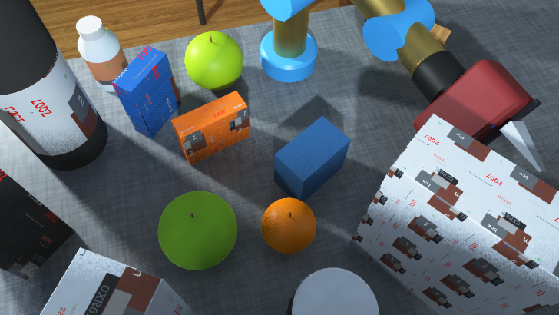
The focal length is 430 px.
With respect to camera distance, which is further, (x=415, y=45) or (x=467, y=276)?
(x=415, y=45)

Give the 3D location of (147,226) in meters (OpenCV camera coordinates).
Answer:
(-0.154, 0.080, 0.500)

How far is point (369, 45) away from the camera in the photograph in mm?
546

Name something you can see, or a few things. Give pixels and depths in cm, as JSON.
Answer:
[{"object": "box", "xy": [477, 231], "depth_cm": 30.7}, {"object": "bottle", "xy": [100, 51], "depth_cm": 52.8}, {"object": "block", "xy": [310, 159], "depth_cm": 46.9}]

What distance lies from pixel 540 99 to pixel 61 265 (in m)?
0.656

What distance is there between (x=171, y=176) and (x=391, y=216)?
28.1cm

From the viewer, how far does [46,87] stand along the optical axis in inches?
16.40

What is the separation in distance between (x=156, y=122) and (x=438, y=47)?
35.5 cm

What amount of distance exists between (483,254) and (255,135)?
32.1cm

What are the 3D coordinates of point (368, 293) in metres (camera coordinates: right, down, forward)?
(0.072, 0.109, 0.346)

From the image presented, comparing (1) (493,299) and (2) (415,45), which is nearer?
(1) (493,299)

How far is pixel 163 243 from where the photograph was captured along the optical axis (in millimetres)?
431

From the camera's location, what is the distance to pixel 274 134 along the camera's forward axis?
22.20 inches

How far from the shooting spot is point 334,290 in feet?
1.135

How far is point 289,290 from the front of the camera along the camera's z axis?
469mm

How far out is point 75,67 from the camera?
610 millimetres

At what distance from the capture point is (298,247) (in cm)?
45.3
